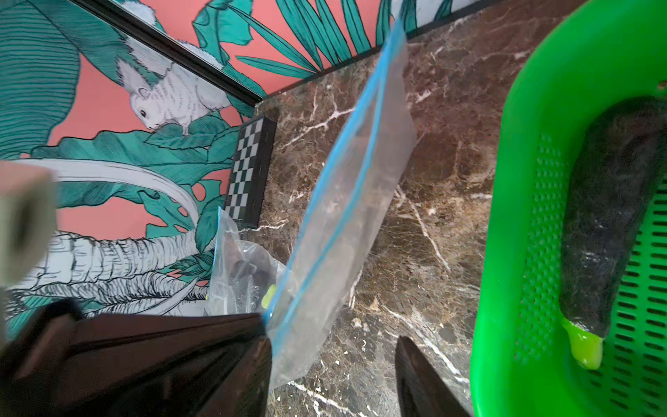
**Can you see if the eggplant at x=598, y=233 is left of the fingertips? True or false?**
false

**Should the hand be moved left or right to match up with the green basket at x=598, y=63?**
right

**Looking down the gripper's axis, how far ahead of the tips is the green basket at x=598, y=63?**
3.9 in

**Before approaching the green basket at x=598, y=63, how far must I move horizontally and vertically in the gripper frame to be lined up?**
right: 6.1 in; up: 4.0 in

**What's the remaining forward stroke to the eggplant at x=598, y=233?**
2.7 in

